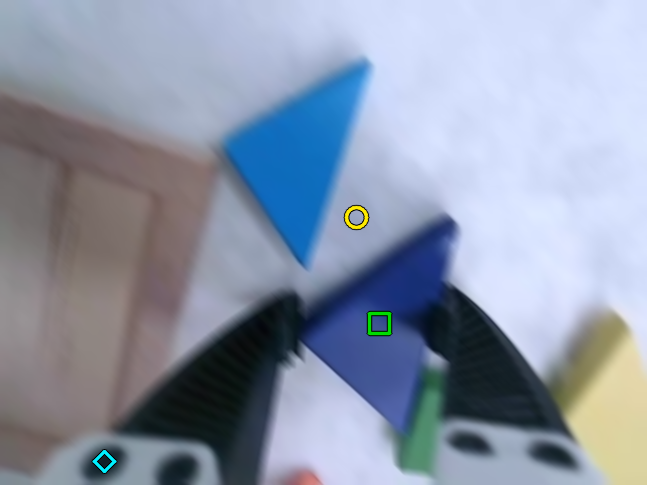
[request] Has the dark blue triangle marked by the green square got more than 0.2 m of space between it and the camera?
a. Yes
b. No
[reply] b
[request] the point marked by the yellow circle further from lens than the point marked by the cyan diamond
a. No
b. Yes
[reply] b
